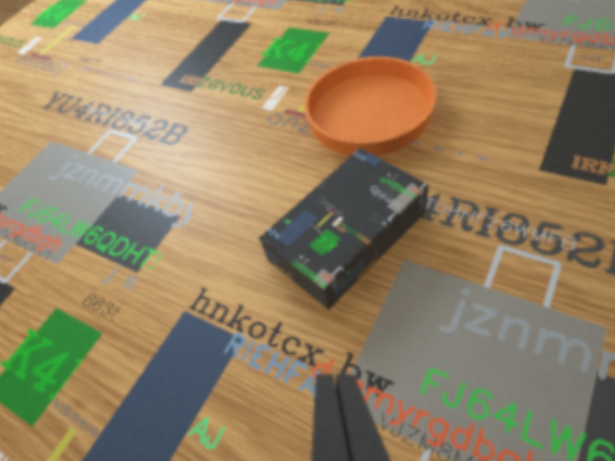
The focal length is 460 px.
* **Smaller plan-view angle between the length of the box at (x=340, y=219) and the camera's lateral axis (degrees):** 46°
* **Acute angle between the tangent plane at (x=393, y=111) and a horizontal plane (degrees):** 0°
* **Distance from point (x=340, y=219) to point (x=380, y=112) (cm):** 13 centimetres
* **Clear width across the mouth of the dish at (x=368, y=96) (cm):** 9 centimetres
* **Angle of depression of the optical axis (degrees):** 53°
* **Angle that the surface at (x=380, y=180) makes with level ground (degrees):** 0°
